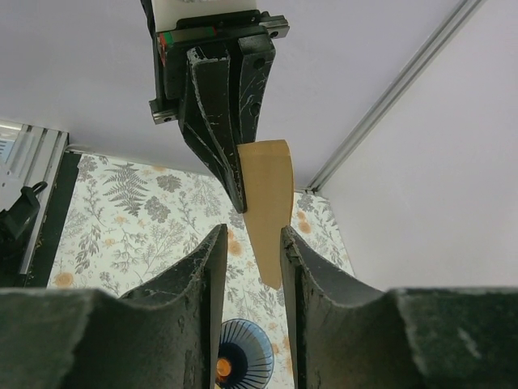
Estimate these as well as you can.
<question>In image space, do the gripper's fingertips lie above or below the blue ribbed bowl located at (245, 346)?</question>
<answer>above</answer>
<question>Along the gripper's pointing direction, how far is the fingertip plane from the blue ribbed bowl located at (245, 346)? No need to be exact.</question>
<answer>4 centimetres</answer>
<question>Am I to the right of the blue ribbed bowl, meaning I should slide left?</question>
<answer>yes</answer>
